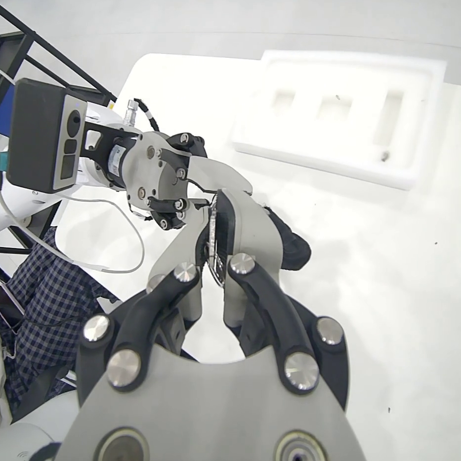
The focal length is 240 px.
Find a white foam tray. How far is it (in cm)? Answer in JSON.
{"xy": [426, 118], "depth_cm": 33.1}
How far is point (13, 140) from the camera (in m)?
0.146
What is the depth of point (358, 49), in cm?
103.6
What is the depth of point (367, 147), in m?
0.357
